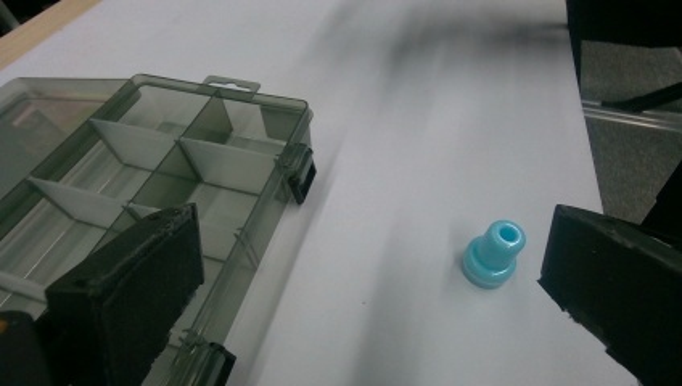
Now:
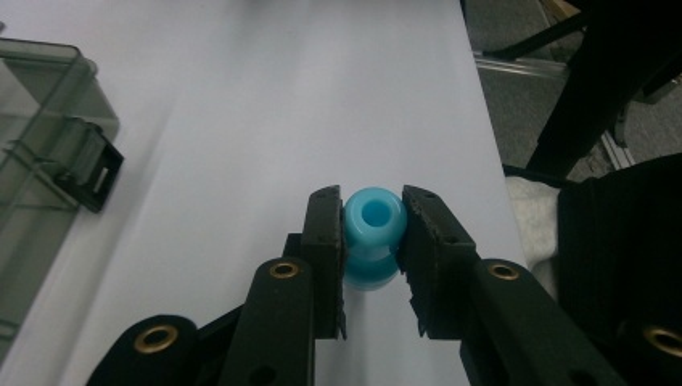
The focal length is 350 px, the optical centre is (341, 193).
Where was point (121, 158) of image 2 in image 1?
[315, 171]
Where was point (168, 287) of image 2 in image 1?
[340, 258]
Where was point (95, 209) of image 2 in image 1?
[300, 202]
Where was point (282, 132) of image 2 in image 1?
[419, 165]
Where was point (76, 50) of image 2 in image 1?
[305, 103]
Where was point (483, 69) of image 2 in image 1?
[601, 121]
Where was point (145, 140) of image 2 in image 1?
[326, 161]
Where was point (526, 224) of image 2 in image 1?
hidden
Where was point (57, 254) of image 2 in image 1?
[276, 227]
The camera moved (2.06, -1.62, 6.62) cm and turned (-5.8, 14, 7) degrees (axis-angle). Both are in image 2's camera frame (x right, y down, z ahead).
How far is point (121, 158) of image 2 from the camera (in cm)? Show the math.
Match in image 1: (315, 171)
Lens distortion: small
With the camera's turn undone = (315, 171) rotated by (5.8, -14, -7) degrees = (220, 142)
Parallax in x = 220 - 121 = 99 px
Pixels from centre = 220 - 341 = -121 px
Depth = (focal length * move right - pixels from centre * move ahead) / parallax = (350 * 2.06 - (-121) * 6.62) / 99 = (721 - (-801.02)) / 99 = 1522.02 / 99 = 15.4 cm
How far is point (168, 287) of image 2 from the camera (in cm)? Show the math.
Match in image 1: (340, 258)
Lens distortion: small
With the camera's turn undone = (340, 258) rotated by (5.8, -14, -7) degrees = (259, 228)
Parallax in x = 259 - 168 = 91 px
Pixels from centre = 259 - 341 = -82 px
Depth = (focal length * move right - pixels from centre * move ahead) / parallax = (350 * 2.06 - (-82) * 6.62) / 91 = (721 - (-542.84)) / 91 = 1263.84 / 91 = 13.9 cm
